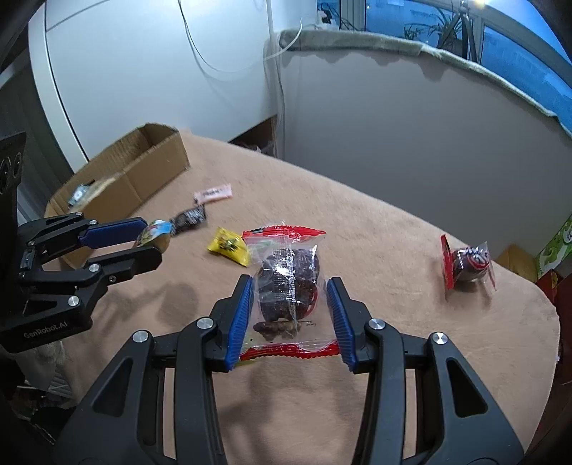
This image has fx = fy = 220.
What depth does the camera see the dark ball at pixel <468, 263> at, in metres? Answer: 0.149 metres
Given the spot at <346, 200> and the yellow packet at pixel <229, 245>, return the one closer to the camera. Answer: the yellow packet at pixel <229, 245>
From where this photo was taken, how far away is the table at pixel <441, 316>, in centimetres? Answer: 15.0 centimetres
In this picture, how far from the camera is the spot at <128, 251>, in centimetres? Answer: 11.1 centimetres
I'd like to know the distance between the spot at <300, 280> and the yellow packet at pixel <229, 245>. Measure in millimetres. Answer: 122 millimetres
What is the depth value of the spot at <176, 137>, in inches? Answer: 10.7 inches
